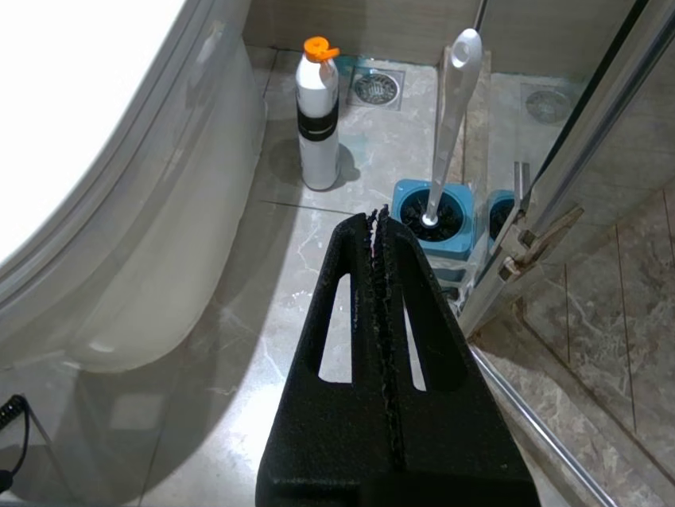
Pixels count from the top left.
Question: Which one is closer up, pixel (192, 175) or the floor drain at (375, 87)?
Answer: Pixel (192, 175)

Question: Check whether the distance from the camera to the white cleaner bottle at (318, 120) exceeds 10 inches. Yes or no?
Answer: Yes

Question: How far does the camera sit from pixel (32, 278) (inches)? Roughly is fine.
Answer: 13 inches

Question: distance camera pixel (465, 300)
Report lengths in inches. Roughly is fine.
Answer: 25 inches

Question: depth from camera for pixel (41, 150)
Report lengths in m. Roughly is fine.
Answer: 0.35 metres

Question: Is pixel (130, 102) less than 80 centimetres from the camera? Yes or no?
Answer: Yes

